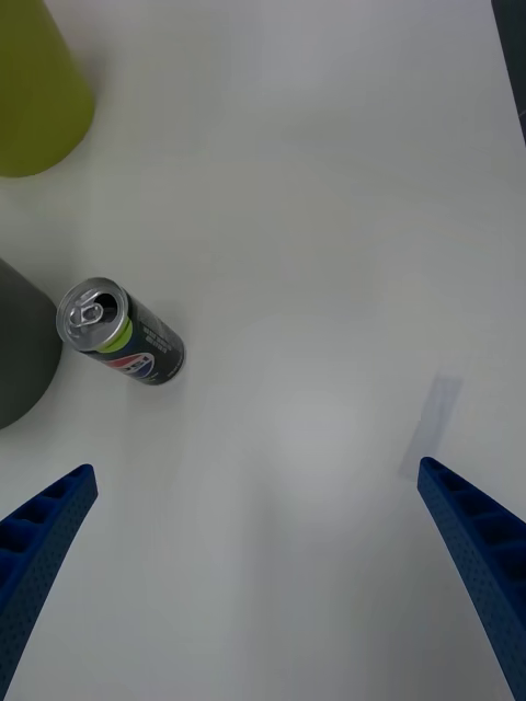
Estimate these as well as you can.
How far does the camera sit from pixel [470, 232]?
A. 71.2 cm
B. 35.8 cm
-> B
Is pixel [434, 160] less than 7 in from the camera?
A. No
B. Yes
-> A
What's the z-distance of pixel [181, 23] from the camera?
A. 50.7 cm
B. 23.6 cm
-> A
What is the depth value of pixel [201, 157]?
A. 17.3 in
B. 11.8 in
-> A
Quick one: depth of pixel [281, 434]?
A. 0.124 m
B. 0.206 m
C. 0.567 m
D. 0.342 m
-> D
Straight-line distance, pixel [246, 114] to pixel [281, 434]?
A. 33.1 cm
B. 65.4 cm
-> A
